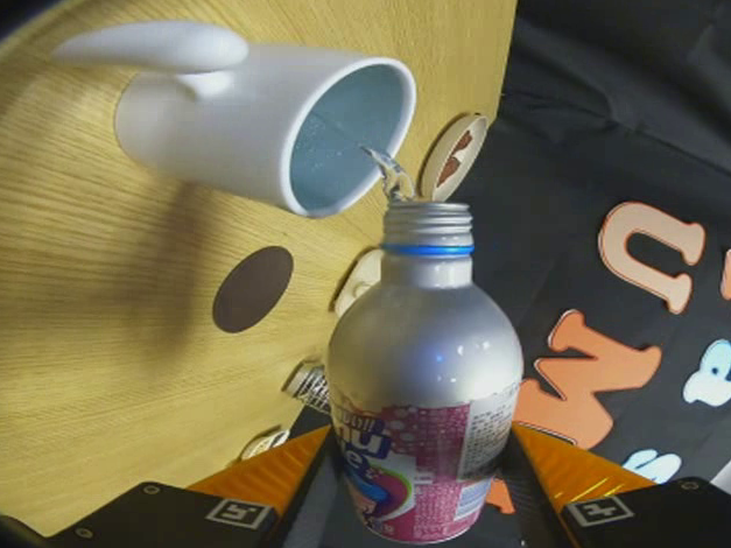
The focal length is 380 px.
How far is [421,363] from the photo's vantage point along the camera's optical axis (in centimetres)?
9.7

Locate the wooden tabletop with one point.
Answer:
[39,327]

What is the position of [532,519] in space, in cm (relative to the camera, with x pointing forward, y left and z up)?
(7.8, -4.6, -8.3)

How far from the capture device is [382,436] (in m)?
0.103

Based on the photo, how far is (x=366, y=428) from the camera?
0.345 ft

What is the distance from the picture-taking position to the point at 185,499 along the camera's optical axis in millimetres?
73

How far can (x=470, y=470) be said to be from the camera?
0.106 metres

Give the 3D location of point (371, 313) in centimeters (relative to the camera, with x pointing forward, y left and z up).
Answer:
(10.8, -0.2, -1.3)

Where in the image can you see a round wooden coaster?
[454,154]

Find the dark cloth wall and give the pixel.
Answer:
(680,93)

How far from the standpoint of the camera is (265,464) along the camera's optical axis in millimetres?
107

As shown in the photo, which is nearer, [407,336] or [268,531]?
[268,531]

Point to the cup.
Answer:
(260, 117)

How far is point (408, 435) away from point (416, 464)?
0.015 m

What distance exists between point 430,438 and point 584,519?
0.174ft

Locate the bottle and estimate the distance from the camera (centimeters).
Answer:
[423,373], 9.6 centimeters

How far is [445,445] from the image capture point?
0.100 m

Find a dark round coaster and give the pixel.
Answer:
(252, 288)

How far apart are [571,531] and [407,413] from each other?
0.195ft

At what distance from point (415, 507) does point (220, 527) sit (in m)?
0.075

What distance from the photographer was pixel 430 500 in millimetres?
107

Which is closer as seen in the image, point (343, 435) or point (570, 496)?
point (570, 496)
